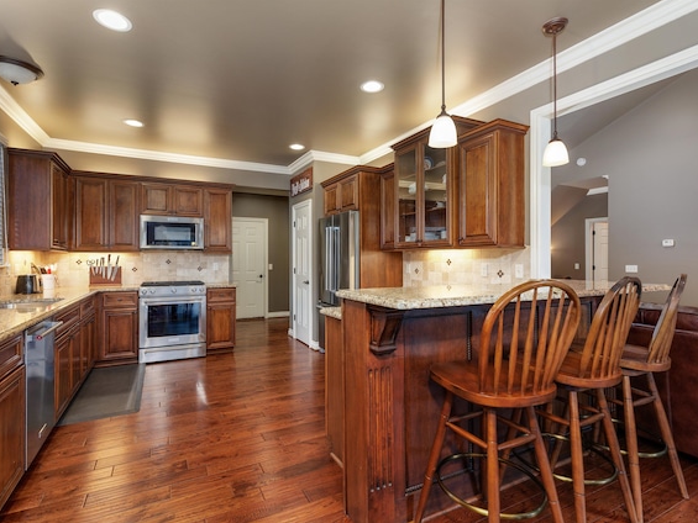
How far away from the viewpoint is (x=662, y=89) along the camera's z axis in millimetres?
5298

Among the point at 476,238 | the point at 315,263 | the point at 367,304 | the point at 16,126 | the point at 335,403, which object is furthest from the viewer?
the point at 315,263

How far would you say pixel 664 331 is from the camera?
177 cm

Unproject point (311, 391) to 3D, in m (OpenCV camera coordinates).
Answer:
(-0.34, 1.20, 3.30)

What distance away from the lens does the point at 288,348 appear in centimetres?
487

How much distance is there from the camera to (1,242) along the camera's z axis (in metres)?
3.13

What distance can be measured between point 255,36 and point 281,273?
18.1ft

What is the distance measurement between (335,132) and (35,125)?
3233 millimetres

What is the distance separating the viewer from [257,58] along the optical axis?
260 cm

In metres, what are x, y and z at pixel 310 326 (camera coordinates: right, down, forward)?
(-0.53, 0.88, 4.90)

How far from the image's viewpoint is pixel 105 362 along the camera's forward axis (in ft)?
13.0

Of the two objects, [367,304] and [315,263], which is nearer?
[367,304]

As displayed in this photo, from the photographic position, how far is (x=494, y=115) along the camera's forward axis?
319cm

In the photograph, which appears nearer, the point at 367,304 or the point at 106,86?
the point at 367,304

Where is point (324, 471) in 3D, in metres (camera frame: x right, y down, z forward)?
(-0.15, 1.23, 2.10)

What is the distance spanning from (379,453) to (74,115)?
419 centimetres

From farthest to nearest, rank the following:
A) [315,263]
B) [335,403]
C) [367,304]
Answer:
1. [315,263]
2. [335,403]
3. [367,304]

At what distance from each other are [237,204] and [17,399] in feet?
18.4

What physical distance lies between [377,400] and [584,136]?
644cm

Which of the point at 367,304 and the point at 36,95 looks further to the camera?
the point at 36,95

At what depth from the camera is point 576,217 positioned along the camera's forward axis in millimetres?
8346

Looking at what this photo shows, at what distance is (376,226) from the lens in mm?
4344

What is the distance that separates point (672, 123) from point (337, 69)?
5.18 metres
